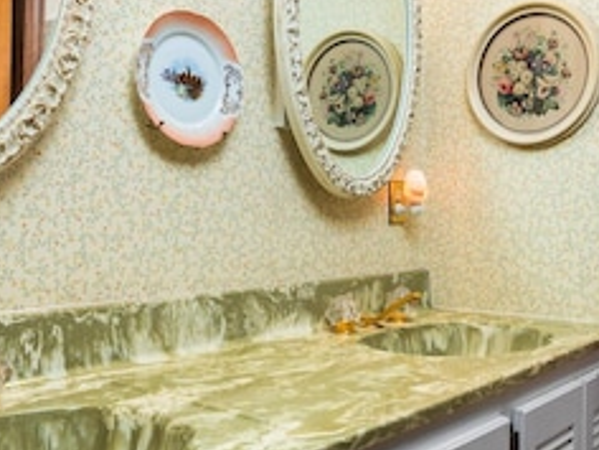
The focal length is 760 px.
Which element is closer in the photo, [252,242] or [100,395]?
[100,395]

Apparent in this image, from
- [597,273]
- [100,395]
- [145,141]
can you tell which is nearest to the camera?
[100,395]

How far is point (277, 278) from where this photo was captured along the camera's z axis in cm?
181

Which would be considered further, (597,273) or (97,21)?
(597,273)

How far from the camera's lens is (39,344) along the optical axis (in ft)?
4.34

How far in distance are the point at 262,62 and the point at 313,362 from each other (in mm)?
705

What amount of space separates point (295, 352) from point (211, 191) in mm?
385

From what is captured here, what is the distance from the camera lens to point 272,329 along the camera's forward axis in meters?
1.75

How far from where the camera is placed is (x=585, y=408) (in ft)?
5.30

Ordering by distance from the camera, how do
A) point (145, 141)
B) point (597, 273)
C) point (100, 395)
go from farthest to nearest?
point (597, 273), point (145, 141), point (100, 395)

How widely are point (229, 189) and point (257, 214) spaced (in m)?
0.11

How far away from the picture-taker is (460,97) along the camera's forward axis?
217 cm

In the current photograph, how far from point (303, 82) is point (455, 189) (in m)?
0.64

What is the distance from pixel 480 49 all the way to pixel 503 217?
482 mm

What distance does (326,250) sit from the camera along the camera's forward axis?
1939mm

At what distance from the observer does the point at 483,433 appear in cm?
129

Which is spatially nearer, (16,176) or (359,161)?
(16,176)

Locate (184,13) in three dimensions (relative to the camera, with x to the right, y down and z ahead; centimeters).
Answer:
(-23, -43, 155)

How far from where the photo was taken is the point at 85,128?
140cm

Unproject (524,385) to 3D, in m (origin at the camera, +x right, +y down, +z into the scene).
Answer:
(0.43, 0.30, 1.42)

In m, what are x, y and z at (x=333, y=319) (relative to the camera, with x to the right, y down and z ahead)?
(0.09, 0.23, 1.85)

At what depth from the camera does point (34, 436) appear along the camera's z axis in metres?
1.14

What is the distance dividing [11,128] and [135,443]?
54cm
